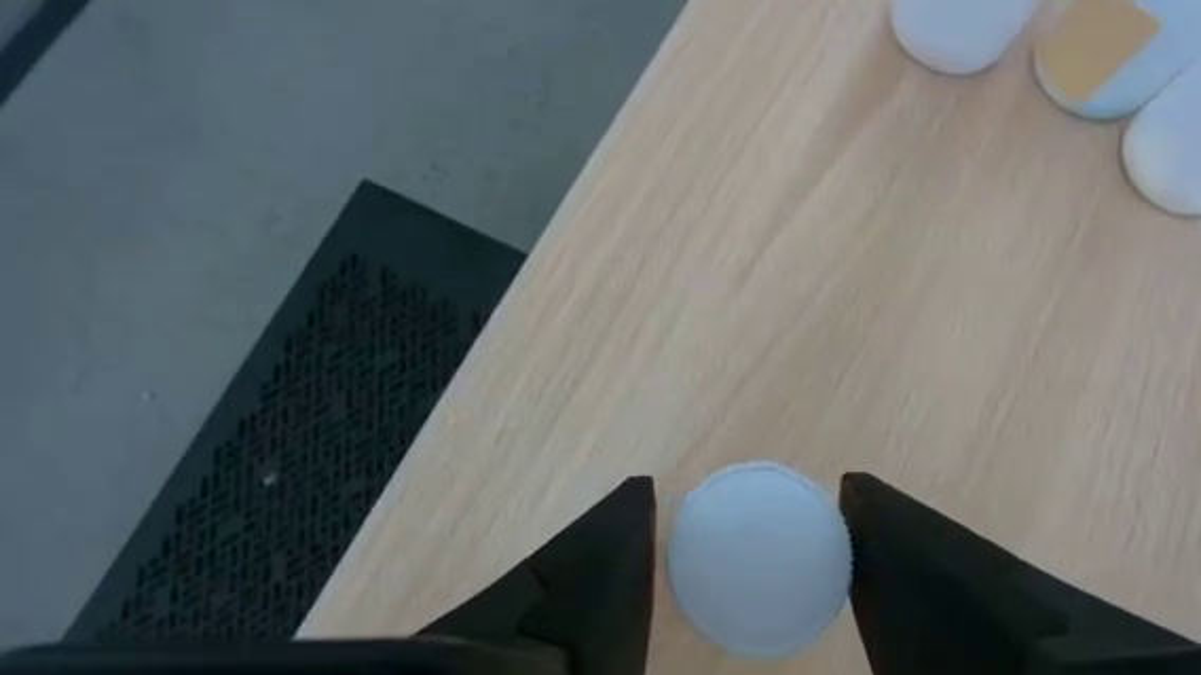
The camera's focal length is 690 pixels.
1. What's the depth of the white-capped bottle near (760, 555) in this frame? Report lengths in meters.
0.092 m.
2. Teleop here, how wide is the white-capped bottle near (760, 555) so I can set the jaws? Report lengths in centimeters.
That'd be about 2.5 cm.
